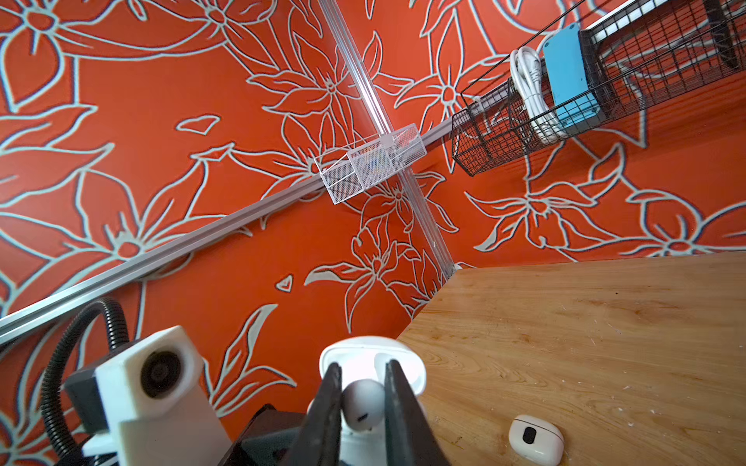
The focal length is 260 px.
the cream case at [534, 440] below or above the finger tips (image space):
Below
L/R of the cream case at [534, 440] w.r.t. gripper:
Right
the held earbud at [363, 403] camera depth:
8.9 cm
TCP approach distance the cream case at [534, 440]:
9.9 cm
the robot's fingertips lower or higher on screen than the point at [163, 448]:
Higher
